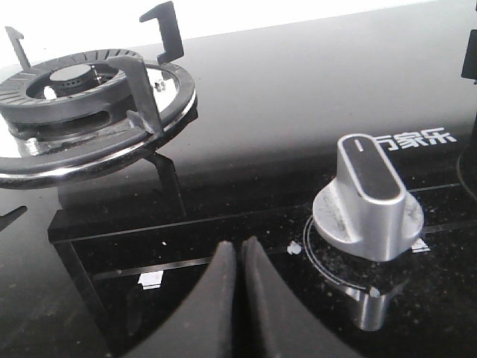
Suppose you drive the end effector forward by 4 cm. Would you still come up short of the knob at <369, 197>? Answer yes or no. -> No.
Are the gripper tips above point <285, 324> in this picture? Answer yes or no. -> Yes.
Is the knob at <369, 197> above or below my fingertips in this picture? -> Above.
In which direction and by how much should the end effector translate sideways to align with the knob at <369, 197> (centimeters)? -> 4.6 cm right.
